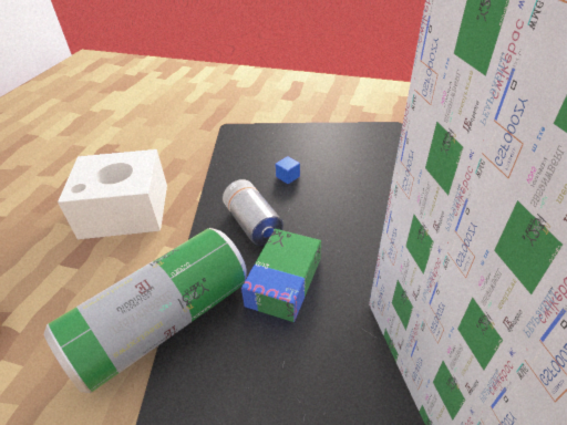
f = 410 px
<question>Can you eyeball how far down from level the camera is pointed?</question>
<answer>42°</answer>
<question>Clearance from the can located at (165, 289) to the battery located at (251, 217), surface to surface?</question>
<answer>3 cm</answer>
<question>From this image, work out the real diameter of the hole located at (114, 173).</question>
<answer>3 cm</answer>
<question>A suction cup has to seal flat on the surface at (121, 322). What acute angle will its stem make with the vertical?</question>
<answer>36°</answer>
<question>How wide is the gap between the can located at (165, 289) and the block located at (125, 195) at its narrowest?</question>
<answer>7 cm</answer>
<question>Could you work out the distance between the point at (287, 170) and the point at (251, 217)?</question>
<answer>9 cm</answer>
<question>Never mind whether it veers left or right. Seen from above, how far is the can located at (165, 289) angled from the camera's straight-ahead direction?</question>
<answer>49°</answer>
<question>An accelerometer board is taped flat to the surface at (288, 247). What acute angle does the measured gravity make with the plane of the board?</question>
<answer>90°</answer>
